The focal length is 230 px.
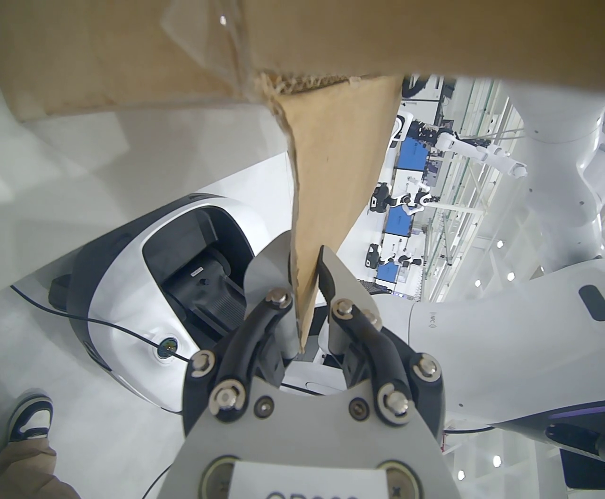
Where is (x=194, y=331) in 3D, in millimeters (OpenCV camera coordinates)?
(-355, 258, 694)

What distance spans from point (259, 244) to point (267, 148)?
20.20 inches

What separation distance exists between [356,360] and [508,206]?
7.282 metres

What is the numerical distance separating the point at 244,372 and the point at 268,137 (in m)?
0.308

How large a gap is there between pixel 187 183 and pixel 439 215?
733.0cm

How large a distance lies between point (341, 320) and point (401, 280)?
7139mm

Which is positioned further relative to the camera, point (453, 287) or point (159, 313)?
point (453, 287)

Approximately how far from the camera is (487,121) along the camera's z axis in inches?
208.08

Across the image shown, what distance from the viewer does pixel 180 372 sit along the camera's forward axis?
1.812ft

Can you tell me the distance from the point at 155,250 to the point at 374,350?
65.1 cm

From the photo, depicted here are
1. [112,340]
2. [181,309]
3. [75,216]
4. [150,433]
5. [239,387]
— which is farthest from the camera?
[150,433]

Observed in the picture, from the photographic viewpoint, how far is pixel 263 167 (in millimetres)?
1305

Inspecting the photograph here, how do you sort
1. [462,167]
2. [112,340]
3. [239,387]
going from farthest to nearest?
1. [462,167]
2. [112,340]
3. [239,387]

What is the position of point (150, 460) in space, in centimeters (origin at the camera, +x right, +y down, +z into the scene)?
(-67.4, 90.0, 88.4)

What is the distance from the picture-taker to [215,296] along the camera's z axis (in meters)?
0.737

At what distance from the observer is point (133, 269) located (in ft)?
1.511

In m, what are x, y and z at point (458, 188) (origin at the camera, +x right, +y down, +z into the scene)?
(4.037, -1.652, 5.960)

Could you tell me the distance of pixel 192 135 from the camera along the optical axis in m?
0.201

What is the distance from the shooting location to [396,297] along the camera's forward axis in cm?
50.2

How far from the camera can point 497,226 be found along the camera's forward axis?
18.428 ft

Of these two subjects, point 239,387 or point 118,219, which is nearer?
point 239,387

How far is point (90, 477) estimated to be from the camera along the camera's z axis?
2.246 feet

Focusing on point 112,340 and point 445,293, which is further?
point 445,293
